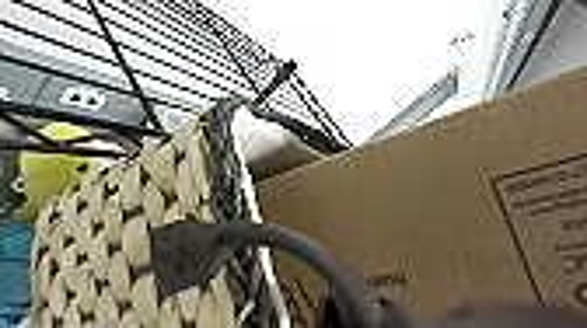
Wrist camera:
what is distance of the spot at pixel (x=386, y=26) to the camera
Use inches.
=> 31.5 in
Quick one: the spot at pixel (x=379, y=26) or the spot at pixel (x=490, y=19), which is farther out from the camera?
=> the spot at pixel (x=490, y=19)
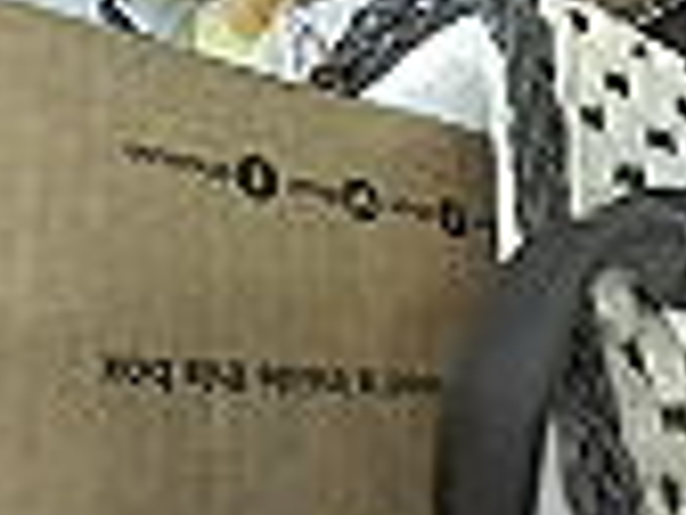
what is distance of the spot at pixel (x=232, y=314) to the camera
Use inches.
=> 8.0 in
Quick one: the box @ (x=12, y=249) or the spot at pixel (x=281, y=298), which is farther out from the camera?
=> the spot at pixel (x=281, y=298)
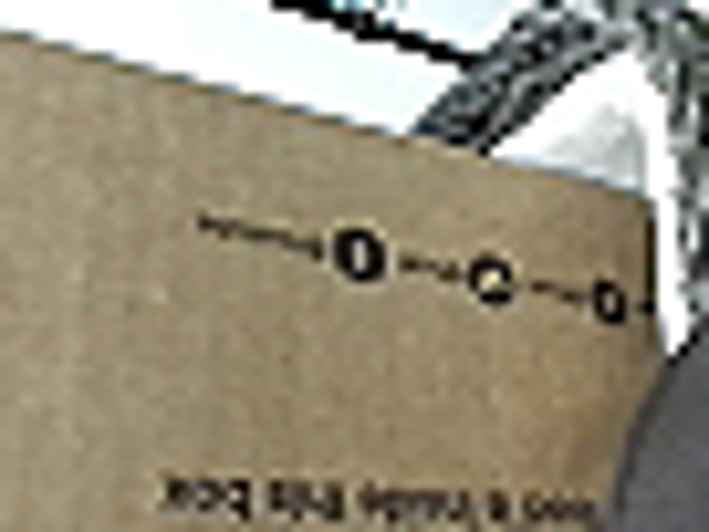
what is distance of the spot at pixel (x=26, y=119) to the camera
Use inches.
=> 8.2 in
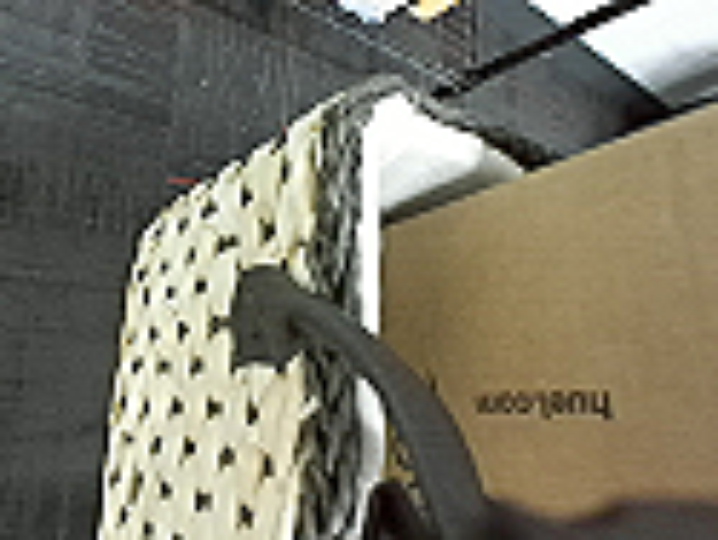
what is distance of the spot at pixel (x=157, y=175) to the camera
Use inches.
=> 29.6 in
